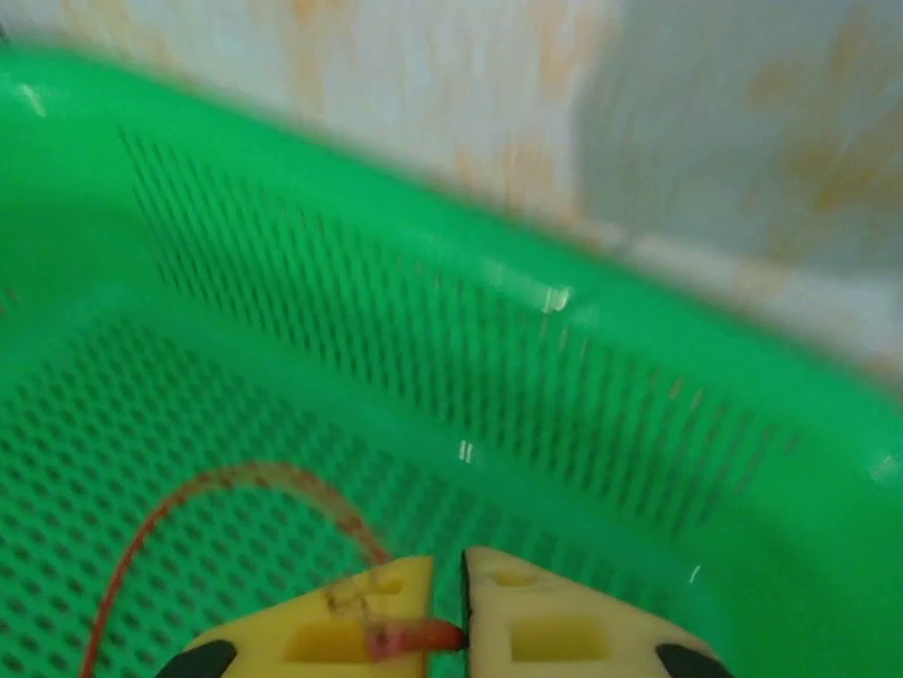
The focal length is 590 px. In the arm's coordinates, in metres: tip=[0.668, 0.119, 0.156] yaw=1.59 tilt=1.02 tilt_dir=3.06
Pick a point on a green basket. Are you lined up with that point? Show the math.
Green basket: at (202, 292)
Where the gripper would land if lowered straight down: (393, 659)
Error right in the picture ≈ -0.085 m
Error up in the picture ≈ 0.133 m
Picture right, in the arm's axes = (cos(yaw), sin(yaw)) = (cos(1.59), sin(1.59)) = (-0.019, 1.000)
Picture up, in the arm's axes = (-sin(yaw), cos(yaw)) = (-1.000, -0.019)
Move = error right · picture right + error up · picture up = -0.085 · (-0.019, 1.000) + 0.133 · (-1.000, -0.019) = (-0.131, -0.088) m
Target = tip + move = (0.668, 0.119) + (-0.131, -0.088) = (0.537, 0.031) m
Distance to move = √((-0.131)² + (-0.088)²) = 0.158 m
Lined up (within 0.02 m)? 0.158 ≥ 0.02, so no
